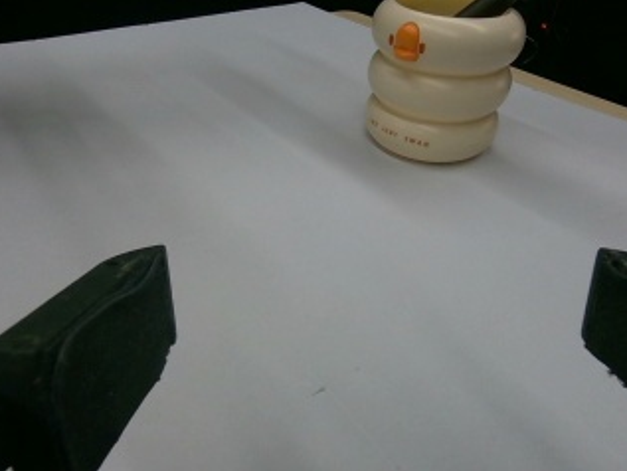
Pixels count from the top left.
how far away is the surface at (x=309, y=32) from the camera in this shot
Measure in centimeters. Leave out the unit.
55.8
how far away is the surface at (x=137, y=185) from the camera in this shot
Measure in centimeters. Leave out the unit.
29.3
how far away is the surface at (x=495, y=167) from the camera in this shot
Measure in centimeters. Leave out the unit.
31.2
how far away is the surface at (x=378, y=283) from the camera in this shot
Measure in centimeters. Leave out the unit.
22.4
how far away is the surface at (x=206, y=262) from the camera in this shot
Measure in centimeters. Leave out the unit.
23.7
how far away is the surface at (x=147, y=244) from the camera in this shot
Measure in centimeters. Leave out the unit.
24.8
